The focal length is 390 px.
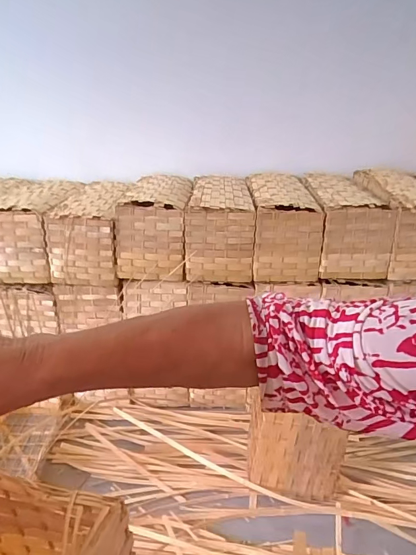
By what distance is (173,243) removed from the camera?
1060 millimetres

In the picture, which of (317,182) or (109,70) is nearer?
(109,70)

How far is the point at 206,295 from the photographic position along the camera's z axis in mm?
1120

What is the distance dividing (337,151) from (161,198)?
79.4 cm

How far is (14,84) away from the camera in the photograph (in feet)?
4.144

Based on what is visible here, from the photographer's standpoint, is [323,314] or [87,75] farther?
[87,75]

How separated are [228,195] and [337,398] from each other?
862 mm

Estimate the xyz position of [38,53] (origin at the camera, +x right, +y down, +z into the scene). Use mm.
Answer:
(-461, -610, 1066)

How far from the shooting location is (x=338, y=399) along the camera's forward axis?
12.28 inches

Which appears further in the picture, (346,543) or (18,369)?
(346,543)

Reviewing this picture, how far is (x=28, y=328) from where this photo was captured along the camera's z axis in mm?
1174

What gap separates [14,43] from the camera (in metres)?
1.065

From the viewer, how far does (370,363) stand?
269 mm

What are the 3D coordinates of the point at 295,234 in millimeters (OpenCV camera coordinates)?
(228, -113, 1021)

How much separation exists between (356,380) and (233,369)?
93mm

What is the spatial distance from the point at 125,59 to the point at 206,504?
109.2 cm

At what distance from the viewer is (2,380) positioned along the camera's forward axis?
9.35 inches

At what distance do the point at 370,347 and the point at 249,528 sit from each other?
836 mm

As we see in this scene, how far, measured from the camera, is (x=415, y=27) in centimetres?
92.7

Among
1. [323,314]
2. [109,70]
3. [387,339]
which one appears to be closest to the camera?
[387,339]

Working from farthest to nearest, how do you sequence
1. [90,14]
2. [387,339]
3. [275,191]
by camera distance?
[275,191], [90,14], [387,339]

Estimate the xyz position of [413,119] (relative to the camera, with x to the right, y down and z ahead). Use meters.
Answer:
(0.682, -0.524, 1.302)

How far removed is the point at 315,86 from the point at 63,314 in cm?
100.7
